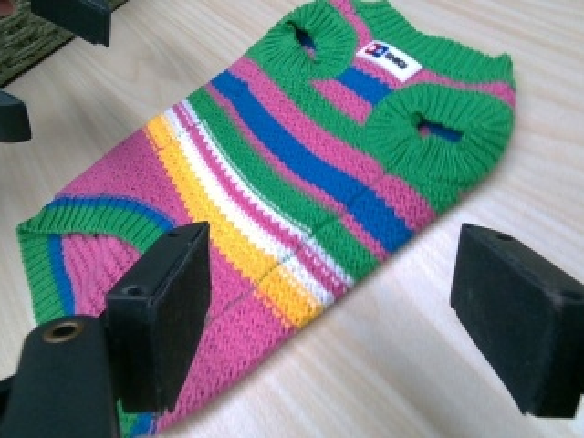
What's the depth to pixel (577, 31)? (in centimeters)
Around 20.0 centimeters.
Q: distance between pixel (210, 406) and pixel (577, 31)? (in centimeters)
Around 25.0 centimeters.
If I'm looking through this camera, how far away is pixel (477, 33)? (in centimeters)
Pixel (477, 33) sits about 21.8 centimeters away.
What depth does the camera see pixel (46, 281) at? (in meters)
Approximately 0.213 meters.
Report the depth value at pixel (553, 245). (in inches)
That's 6.1 inches.
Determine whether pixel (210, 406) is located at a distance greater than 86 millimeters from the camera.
yes
